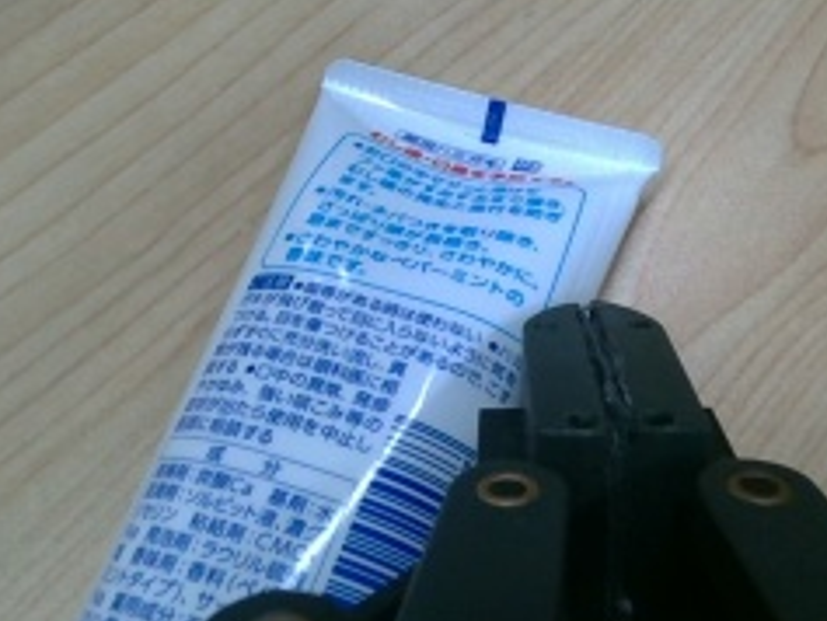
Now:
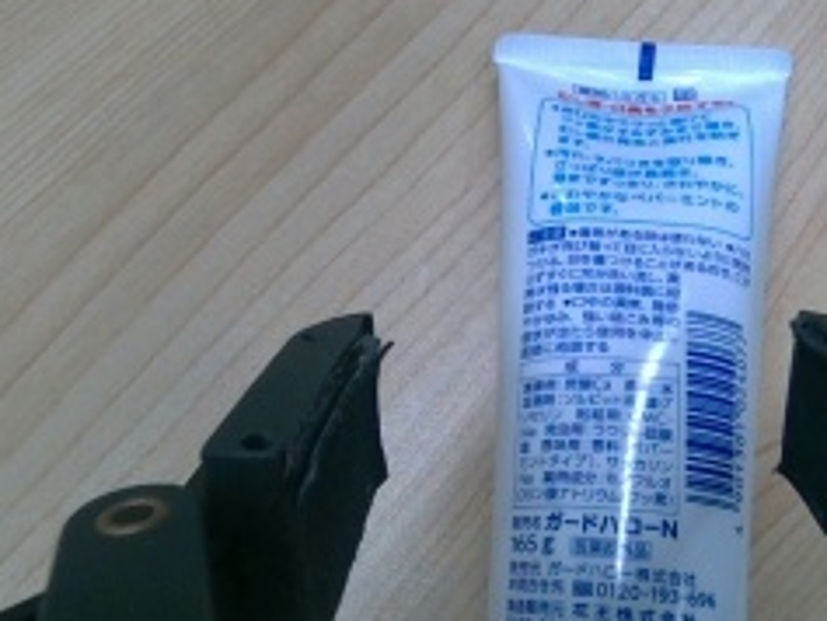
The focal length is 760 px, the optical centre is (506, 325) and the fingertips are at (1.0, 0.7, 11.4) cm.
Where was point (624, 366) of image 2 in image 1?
[281, 469]
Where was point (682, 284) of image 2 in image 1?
[406, 378]
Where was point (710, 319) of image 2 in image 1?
[428, 433]
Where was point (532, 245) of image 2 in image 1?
[249, 292]
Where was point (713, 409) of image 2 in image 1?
[377, 555]
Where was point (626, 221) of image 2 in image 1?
[369, 285]
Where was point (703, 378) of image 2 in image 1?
[382, 509]
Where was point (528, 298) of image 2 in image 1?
[216, 355]
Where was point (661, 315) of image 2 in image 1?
[361, 412]
